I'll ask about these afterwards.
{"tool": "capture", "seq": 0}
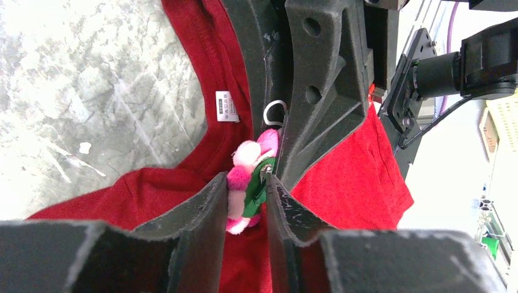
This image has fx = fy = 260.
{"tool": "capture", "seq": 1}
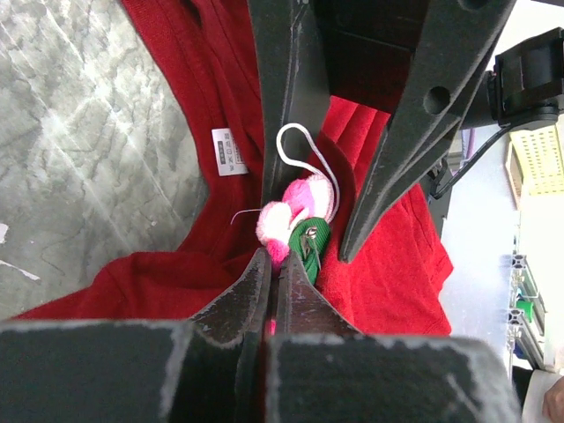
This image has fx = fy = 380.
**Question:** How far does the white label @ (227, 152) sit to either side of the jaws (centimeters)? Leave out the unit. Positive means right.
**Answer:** -3.2

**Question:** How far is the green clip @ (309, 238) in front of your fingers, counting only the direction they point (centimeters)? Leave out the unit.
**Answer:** 0.9

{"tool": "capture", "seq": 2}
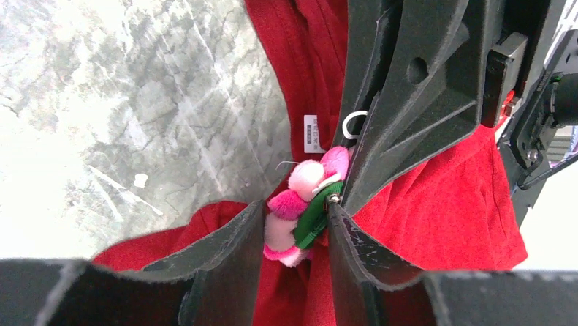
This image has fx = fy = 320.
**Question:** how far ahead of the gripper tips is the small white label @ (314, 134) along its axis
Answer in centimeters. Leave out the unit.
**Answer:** 7.1

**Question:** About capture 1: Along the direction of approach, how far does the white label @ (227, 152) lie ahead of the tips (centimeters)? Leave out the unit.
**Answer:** 7.5

